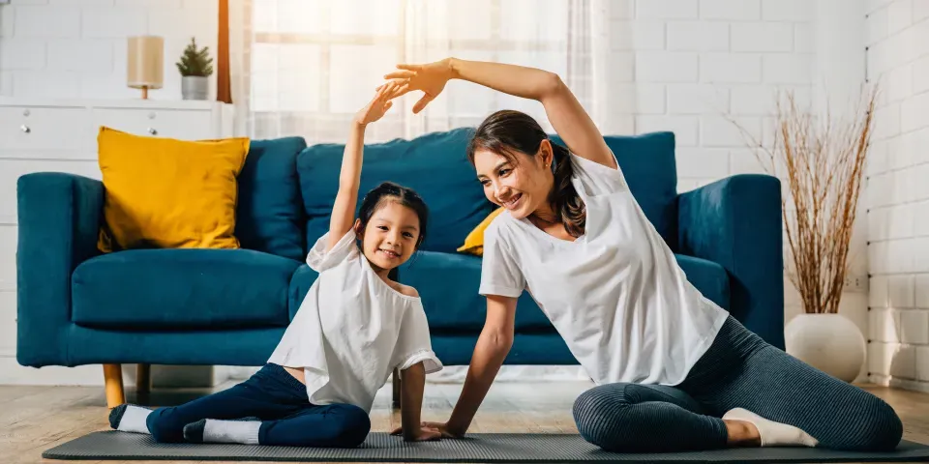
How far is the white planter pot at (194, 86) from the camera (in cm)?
364.6
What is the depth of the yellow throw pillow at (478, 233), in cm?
278.2
